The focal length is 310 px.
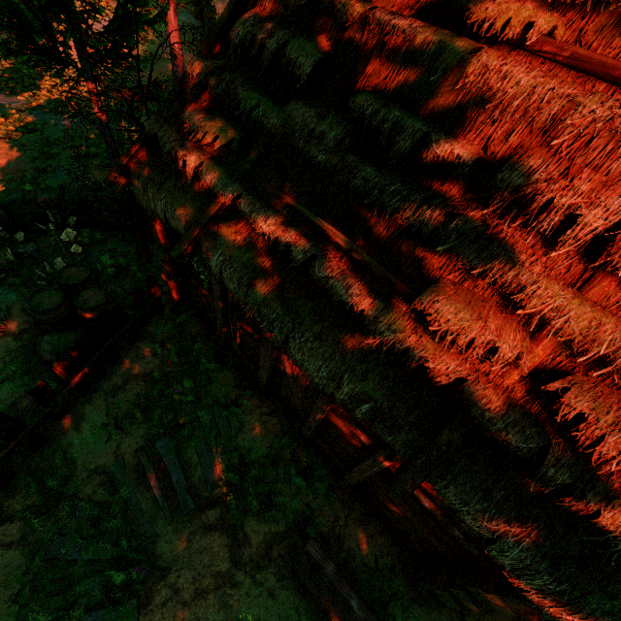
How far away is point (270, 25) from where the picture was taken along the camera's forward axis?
4.24 m

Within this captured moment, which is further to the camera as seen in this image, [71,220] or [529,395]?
[71,220]

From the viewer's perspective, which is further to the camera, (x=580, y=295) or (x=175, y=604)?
(x=175, y=604)

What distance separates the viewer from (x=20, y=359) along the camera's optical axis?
6.33m

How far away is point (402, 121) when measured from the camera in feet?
11.3

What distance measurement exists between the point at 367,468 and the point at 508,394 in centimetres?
278

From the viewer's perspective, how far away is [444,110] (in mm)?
3393

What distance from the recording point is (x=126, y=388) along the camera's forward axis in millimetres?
6477

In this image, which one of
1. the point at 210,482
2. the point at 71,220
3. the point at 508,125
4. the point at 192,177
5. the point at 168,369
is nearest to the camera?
the point at 508,125

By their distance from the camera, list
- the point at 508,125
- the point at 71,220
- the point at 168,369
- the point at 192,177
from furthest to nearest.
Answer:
1. the point at 71,220
2. the point at 168,369
3. the point at 192,177
4. the point at 508,125

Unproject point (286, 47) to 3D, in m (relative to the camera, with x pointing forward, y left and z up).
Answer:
(4.09, 0.31, 3.47)

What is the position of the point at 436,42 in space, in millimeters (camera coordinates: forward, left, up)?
(3350, -1356, 2894)

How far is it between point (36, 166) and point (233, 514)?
1245cm

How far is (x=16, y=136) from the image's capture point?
11234 millimetres

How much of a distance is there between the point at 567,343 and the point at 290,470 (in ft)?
16.4

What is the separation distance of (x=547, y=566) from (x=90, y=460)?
673cm

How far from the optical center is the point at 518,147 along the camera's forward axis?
3.10 meters

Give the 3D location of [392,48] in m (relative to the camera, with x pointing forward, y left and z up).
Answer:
(3.63, -0.96, 3.07)

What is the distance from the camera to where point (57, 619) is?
4402 mm

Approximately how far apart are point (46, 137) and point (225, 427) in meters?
13.1

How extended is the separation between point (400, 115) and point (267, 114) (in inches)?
70.6

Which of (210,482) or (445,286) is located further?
(210,482)

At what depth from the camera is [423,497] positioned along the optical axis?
4.28 meters
